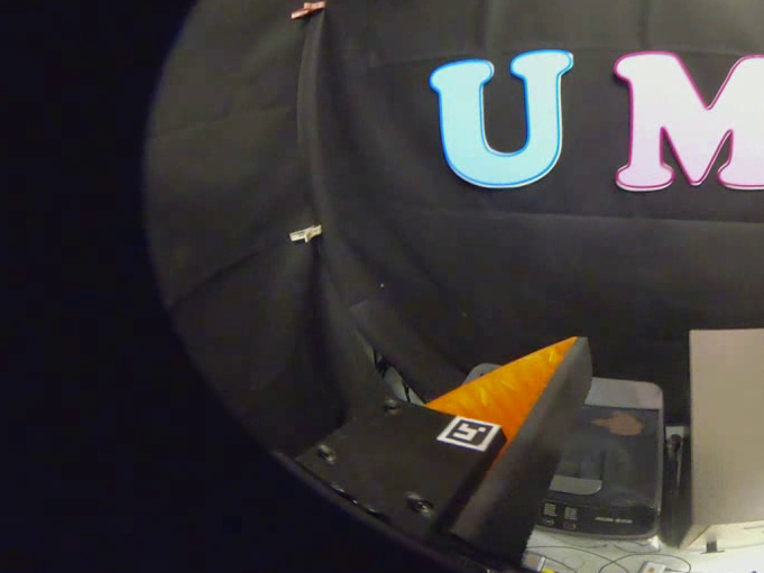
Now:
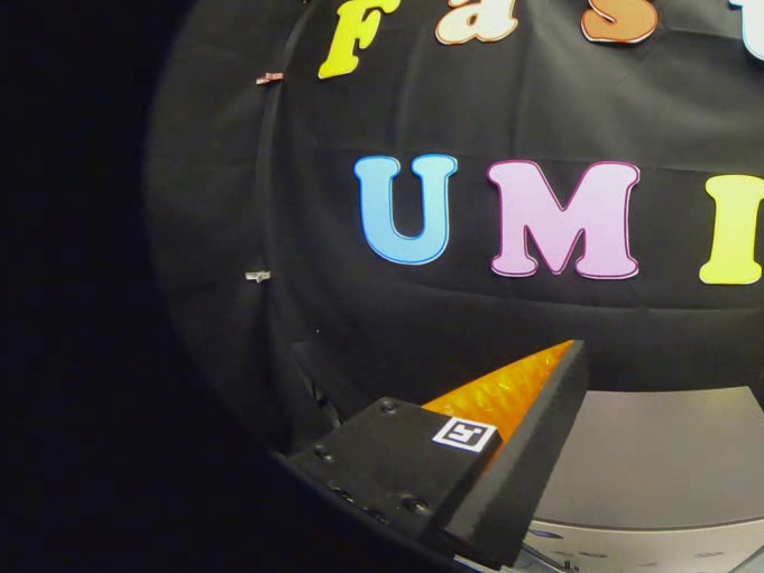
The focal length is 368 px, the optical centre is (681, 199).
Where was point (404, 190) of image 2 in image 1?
[500, 96]
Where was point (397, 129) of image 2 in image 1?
[488, 29]
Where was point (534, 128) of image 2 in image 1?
[670, 17]
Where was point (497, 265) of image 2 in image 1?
[624, 177]
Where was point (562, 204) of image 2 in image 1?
[707, 101]
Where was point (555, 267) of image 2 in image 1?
[695, 176]
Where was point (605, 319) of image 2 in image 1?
[746, 236]
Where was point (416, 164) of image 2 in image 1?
[517, 63]
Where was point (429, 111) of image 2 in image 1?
[530, 4]
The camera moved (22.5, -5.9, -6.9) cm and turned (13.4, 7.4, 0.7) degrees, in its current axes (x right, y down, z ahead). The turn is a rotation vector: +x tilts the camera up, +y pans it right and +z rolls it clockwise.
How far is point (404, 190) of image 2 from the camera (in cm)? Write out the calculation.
Same point in image 1: (500, 96)
Lens distortion: too large to triangulate
Depth by eye ≈ 73.0 cm
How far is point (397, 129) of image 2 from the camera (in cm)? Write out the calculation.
Same point in image 1: (488, 29)
Lens distortion: too large to triangulate
Depth by eye ≈ 72.0 cm
